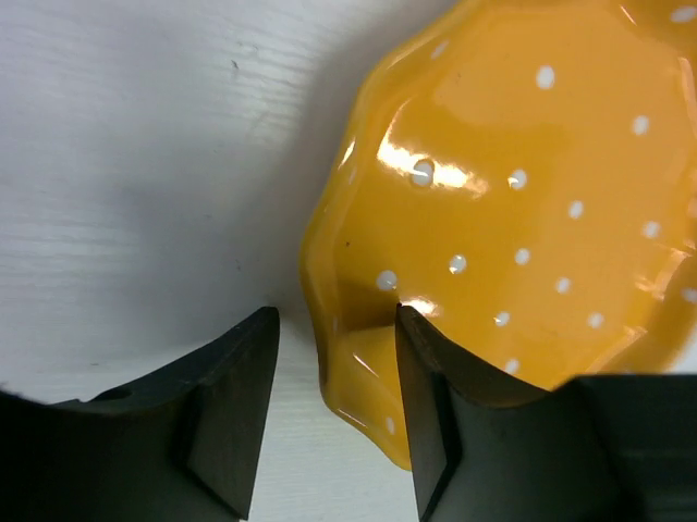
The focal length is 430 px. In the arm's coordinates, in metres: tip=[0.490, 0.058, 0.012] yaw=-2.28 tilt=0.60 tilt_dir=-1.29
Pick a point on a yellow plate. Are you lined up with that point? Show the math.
Yellow plate: at (509, 193)
Where the gripper would land, going straight down: (334, 313)
Gap right in the picture ≈ 0.063 m
Gap up in the picture ≈ 0.039 m
Picture right, in the arm's axes = (cos(yaw), sin(yaw)) = (cos(-2.28), sin(-2.28)) = (-0.651, -0.759)
Picture up, in the arm's axes = (-sin(yaw), cos(yaw)) = (0.759, -0.651)
Move = gap right × picture right + gap up × picture up = 0.063 × (-0.651, -0.759) + 0.039 × (0.759, -0.651) = (-0.011, -0.073) m
Goal = tip + move = (0.490, 0.058) + (-0.011, -0.073) = (0.479, -0.015) m
Distance to move = √((-0.011)² + (-0.073)²) = 0.074 m
Lined up (within 0.02 m)? 0.074 ≥ 0.02, so no
